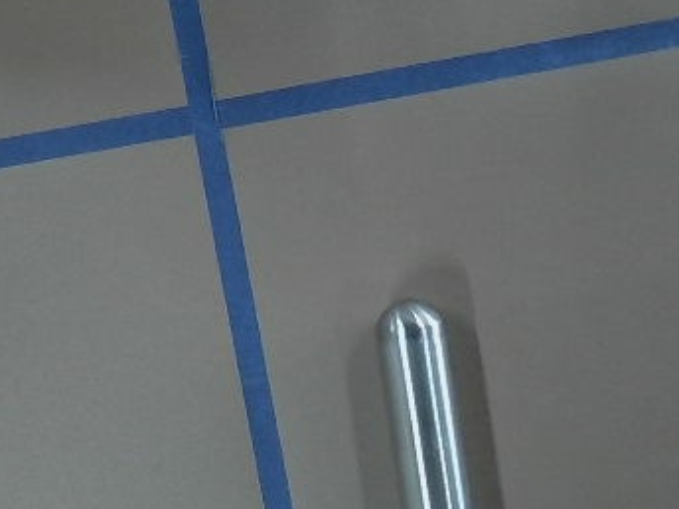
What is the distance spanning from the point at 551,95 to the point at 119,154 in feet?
0.48

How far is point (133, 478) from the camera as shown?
32.0 centimetres

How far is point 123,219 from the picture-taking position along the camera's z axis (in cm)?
31.6

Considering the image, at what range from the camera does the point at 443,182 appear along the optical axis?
31.3cm

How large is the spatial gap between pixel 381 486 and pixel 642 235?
0.409 feet

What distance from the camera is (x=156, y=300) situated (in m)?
0.32

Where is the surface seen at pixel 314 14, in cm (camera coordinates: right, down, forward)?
(-0.8, -8.0, 31.1)

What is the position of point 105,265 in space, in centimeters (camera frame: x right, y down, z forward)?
(-8.1, 0.4, 31.6)

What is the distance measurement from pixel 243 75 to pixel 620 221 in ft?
0.45

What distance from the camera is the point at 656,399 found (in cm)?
31.6

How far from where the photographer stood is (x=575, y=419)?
12.49 inches

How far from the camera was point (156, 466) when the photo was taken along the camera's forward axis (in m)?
0.32

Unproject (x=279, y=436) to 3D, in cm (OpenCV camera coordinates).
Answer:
(-2.1, 6.4, 31.9)

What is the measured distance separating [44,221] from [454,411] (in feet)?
0.51

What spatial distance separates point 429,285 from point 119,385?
113mm

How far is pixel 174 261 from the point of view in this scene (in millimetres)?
316

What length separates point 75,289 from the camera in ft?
1.04
